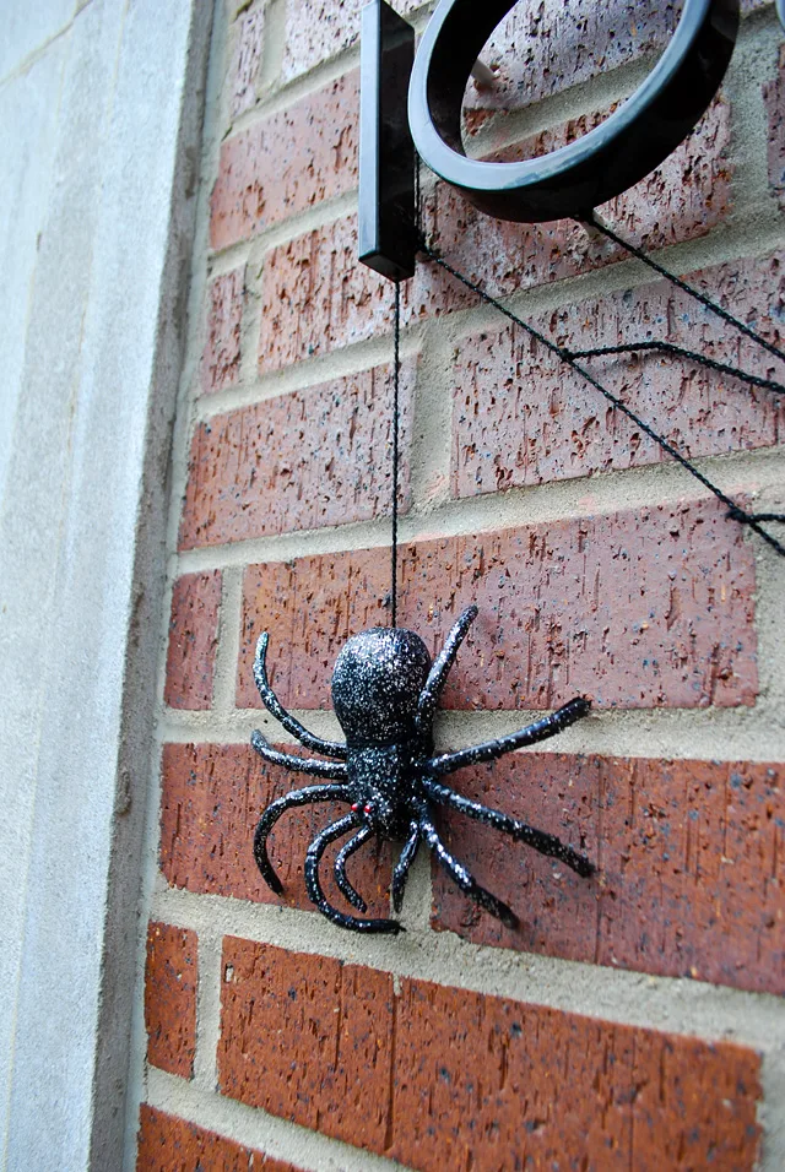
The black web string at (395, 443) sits 18.8 inches from the camera.
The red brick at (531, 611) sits 17.0 inches from the camera.
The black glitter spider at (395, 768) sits 17.0 inches from the camera.
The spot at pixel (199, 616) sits 21.5 inches from the camera.
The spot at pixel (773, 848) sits 14.6 inches from the camera.
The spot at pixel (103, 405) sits 23.0 inches from the camera.
